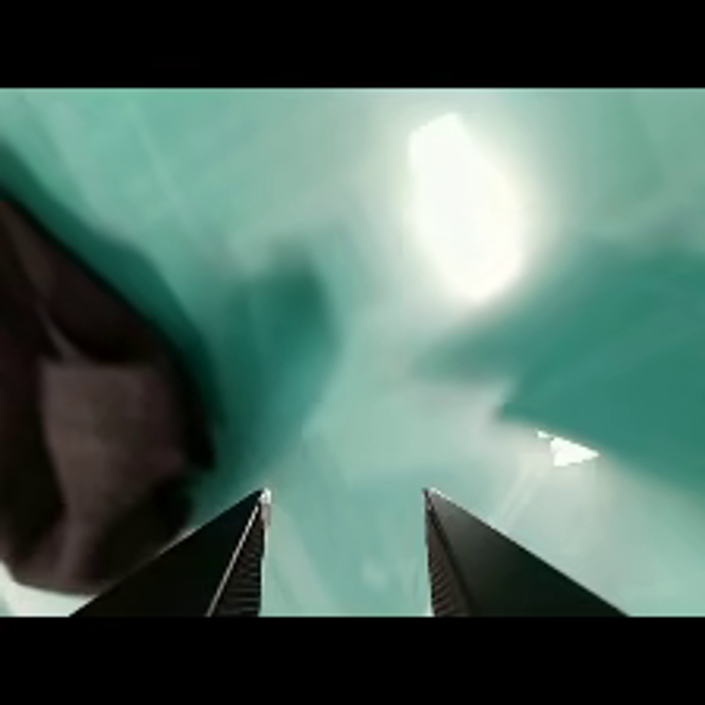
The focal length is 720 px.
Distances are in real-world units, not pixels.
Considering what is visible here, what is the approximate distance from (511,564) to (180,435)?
148 mm

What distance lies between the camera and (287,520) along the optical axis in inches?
9.30

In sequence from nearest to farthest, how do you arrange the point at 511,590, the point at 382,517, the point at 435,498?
the point at 511,590
the point at 435,498
the point at 382,517

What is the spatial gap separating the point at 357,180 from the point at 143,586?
0.112 m

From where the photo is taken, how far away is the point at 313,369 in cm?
21.0

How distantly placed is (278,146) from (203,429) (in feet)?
0.322

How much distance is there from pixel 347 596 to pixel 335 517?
0.034 meters

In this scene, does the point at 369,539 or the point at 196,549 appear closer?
the point at 196,549

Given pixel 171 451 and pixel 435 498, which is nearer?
pixel 435 498

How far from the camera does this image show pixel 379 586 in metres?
0.233

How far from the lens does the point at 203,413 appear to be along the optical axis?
239 mm

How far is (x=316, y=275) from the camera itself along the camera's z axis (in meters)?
0.196

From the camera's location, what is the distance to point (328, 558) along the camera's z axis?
0.235 m

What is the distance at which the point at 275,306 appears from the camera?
0.207 meters

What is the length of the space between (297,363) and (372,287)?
0.117 ft

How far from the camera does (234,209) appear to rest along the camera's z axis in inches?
7.87

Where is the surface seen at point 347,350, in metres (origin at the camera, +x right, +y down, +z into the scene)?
(0.012, -0.011, 0.201)

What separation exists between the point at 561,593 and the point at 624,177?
0.298 ft

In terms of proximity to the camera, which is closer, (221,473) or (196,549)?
(196,549)

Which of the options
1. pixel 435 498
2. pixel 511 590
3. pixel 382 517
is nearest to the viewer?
pixel 511 590

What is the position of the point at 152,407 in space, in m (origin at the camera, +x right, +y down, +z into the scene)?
(-0.052, 0.005, 0.245)

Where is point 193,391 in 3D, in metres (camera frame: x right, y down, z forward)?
(-0.037, 0.000, 0.237)

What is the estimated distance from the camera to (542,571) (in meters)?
0.119
